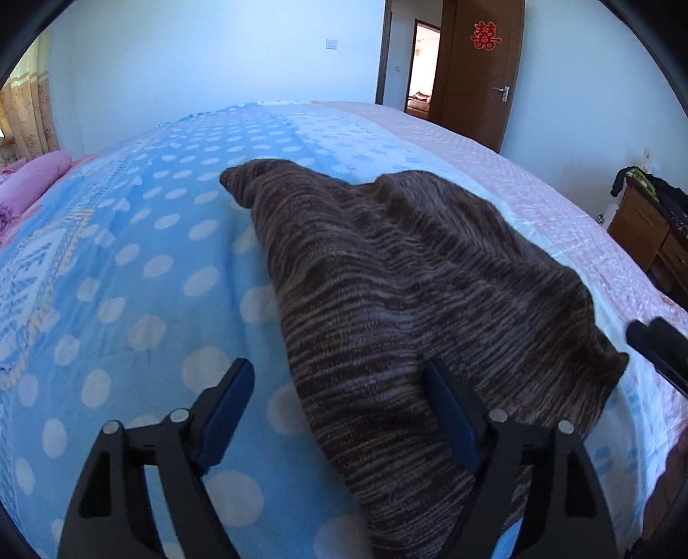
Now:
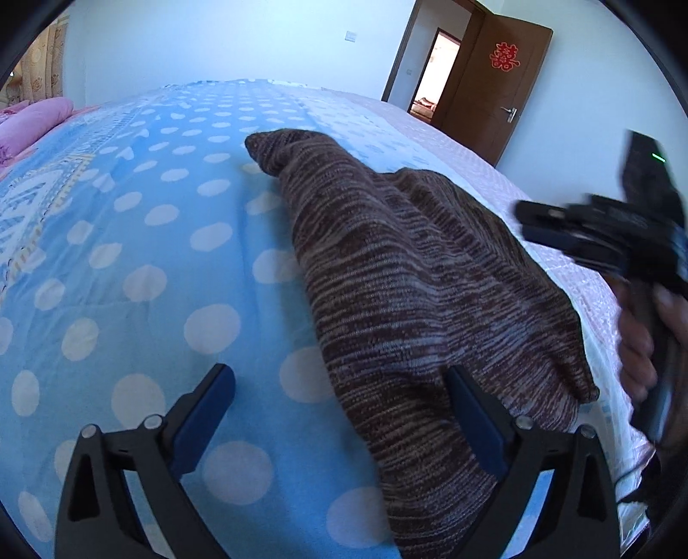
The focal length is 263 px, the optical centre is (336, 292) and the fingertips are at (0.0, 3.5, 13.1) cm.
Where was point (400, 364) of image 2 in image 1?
[367, 400]
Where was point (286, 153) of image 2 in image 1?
[252, 190]
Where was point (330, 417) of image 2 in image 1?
[314, 448]
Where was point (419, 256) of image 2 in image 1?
[389, 279]
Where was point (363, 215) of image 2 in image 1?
[320, 249]
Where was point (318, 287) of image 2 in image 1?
[287, 328]
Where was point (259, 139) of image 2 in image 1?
[229, 178]
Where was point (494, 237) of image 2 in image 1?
[483, 230]
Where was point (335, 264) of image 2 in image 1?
[300, 303]
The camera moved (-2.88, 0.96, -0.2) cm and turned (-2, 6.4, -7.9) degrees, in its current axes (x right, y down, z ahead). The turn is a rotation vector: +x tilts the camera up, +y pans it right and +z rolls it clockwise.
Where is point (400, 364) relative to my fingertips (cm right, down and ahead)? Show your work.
Same point in image 1: (367, 400)
Lens distortion: small
Corrected for the turn = (367, 400) rotated by (2, -6.4, 7.9) degrees = (323, 390)
Shift in x = 323 - 400 = -77 px
Pixels from centre = 323 - 336 = -13 px
Depth = (focal length * move right - pixels from centre * move ahead) / shift = (263 * (-2.88) - (-13) * (-0.2)) / (-77) = (-757.44 - 2.6) / (-77) = -760.04 / (-77) = 9.9 cm
Right of the camera = (x - centre x) * depth / focal length = (400 - 336) * 9.9 / 263 = 2.4 cm
Down from the camera = (y - centre y) * depth / focal length = (364 - 292) * 9.9 / 263 = 2.7 cm
From the fingertips = (right, down, depth) - fingertips = (2.4, 2.7, 9.9) - (0.0, 3.5, 13.1) = (2.4, -0.8, -3.2) cm
Is that point where the fingertips would close? maybe
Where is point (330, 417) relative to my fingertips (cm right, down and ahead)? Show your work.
Same point in image 1: (314, 448)
Lens distortion: significant, but it mostly cancels in the depth
Corrected for the turn = (314, 448) rotated by (2, -6.4, 7.9) degrees = (264, 432)
Shift in x = 264 - 330 = -66 px
Pixels from centre = 264 - 336 = -72 px
Depth = (focal length * move right - pixels from centre * move ahead) / shift = (263 * (-2.88) - (-72) * (-0.2)) / (-66) = (-757.44 - 14.4) / (-66) = -771.84 / (-66) = 11.7 cm
Right of the camera: about -0.3 cm
Down from the camera: about 6.0 cm
From the fingertips = (right, down, depth) - fingertips = (-0.3, 6.0, 11.7) - (0.0, 3.5, 13.1) = (-0.3, 2.5, -1.4) cm
Is that point where the fingertips would close? no
